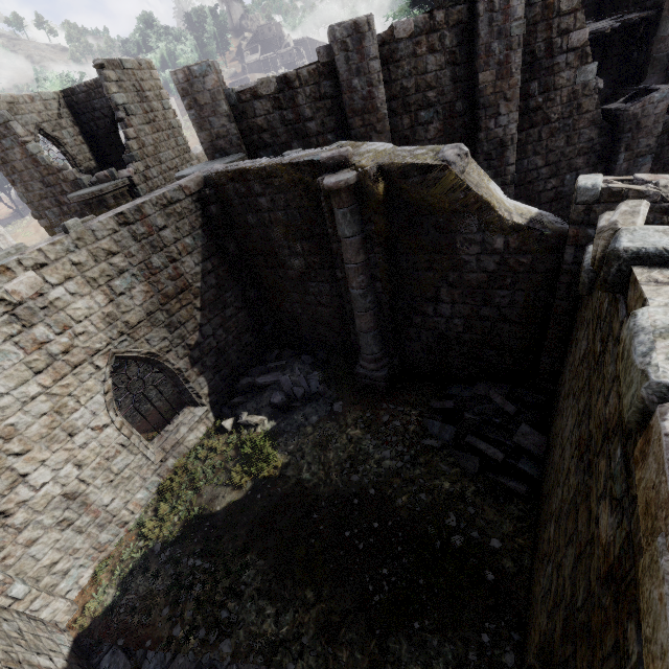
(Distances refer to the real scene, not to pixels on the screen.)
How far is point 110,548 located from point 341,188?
10.3m

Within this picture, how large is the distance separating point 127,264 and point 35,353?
258 centimetres

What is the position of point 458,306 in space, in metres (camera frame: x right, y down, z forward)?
(2.94, -0.66, 7.93)

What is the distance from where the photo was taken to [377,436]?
8.99 meters

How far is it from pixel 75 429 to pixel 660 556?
948 centimetres

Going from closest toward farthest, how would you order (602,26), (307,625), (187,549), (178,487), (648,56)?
(307,625) → (187,549) → (178,487) → (602,26) → (648,56)

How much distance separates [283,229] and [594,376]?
7.49 m

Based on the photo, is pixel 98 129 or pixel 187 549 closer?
pixel 187 549

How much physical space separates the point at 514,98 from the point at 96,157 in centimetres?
2162

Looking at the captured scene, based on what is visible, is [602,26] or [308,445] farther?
[602,26]

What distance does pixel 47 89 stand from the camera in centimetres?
4375

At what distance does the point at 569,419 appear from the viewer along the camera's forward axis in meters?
4.77

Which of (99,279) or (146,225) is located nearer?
(99,279)

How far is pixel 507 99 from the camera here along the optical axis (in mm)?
10938

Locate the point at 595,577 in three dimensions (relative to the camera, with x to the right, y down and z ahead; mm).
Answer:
(1908, 1778, 2447)

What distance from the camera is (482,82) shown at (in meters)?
10.6

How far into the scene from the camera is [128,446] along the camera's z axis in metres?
8.59

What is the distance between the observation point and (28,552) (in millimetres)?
7000

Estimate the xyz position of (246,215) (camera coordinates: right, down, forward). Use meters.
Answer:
(-2.47, -3.32, 9.35)

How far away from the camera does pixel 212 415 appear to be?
10.8m

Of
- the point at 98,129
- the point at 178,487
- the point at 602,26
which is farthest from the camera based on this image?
the point at 98,129

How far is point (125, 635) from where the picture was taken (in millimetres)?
7035

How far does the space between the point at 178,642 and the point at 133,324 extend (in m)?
6.83
